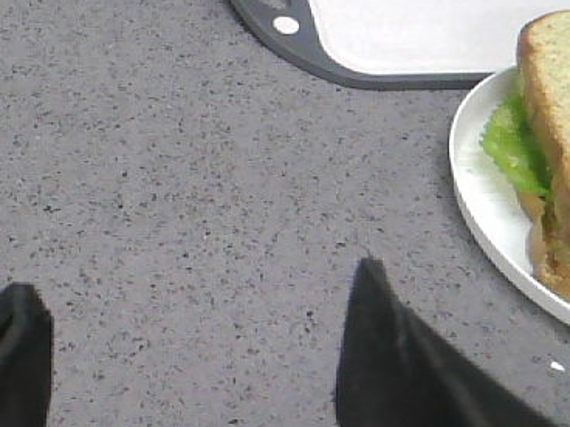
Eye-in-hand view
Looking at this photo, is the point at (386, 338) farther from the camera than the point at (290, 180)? no
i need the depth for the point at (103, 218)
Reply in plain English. The depth at the point at (103, 218) is 346 mm.
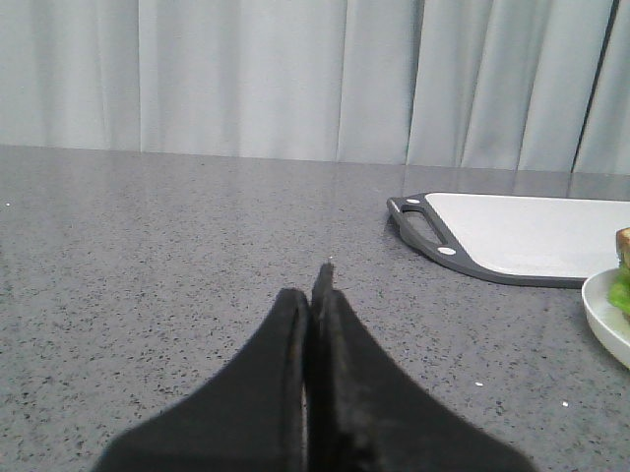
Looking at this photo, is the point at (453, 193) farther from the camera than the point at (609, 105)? no
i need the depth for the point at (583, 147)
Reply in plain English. The depth at the point at (583, 147) is 798 mm.
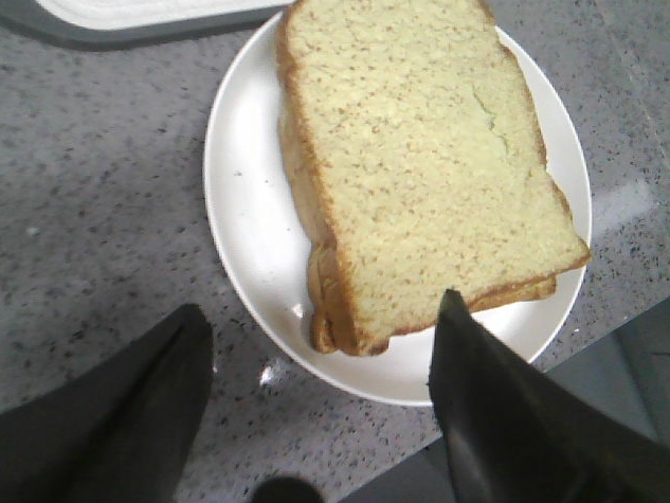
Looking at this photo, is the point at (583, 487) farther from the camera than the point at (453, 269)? no
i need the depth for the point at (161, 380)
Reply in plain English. The depth at the point at (161, 380) is 88 mm.
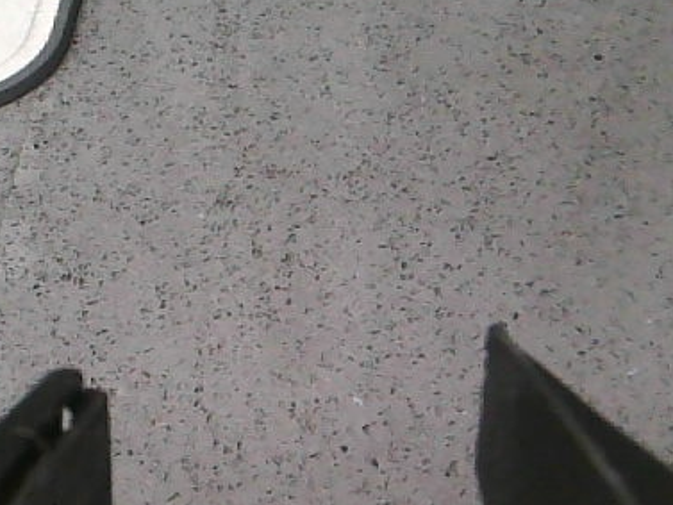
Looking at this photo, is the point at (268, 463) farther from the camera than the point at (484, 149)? no
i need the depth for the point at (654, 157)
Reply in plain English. The depth at the point at (654, 157) is 340 mm.
